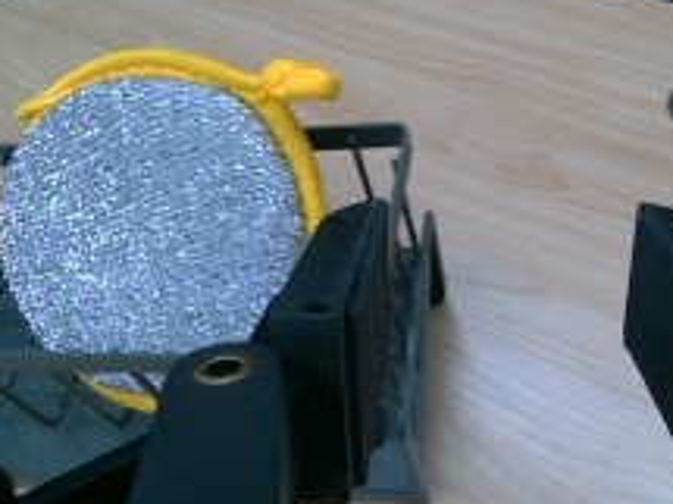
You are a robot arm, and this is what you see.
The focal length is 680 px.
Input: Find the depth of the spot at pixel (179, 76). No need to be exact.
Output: 9 inches
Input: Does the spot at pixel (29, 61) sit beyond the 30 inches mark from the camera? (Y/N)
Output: N
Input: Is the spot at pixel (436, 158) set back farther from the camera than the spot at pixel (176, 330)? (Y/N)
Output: Y
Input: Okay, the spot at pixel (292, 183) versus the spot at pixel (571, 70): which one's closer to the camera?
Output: The spot at pixel (292, 183)
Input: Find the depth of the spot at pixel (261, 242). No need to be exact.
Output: 8 inches
